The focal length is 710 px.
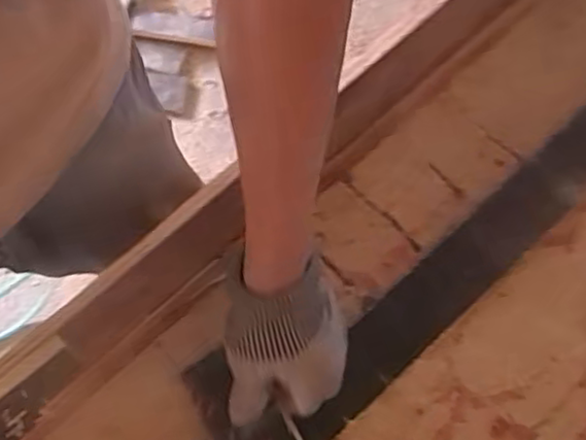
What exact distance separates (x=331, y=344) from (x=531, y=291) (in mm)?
257

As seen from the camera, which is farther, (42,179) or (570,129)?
(570,129)

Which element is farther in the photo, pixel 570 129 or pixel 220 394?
pixel 570 129

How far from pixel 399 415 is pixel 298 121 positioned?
331 mm

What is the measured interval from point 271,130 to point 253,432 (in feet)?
0.80

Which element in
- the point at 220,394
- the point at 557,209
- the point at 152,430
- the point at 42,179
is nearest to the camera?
the point at 42,179

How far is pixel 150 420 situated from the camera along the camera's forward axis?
601 millimetres

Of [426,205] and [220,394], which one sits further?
[426,205]

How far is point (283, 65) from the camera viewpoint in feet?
1.25

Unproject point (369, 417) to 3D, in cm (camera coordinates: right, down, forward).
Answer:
(6.6, 17.3, 61.7)

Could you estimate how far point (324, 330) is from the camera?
50.0 cm

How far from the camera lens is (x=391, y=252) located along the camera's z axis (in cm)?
68.2

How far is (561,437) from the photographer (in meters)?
0.62

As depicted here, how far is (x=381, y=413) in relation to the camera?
0.62 meters

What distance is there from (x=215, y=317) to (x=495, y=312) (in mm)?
258

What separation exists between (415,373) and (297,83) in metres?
0.34

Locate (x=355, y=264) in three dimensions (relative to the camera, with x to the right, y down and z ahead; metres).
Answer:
(0.058, 0.042, 0.675)

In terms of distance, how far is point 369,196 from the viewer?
70.3 cm

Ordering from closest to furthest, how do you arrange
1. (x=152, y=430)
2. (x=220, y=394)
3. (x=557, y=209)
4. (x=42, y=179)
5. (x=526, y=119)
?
(x=42, y=179) < (x=220, y=394) < (x=152, y=430) < (x=557, y=209) < (x=526, y=119)

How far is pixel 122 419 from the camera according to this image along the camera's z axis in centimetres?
60.1

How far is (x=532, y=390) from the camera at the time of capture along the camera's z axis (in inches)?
25.07

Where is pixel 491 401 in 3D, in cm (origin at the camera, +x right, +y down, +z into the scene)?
(17.1, 15.8, 62.3)

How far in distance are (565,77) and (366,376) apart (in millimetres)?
397
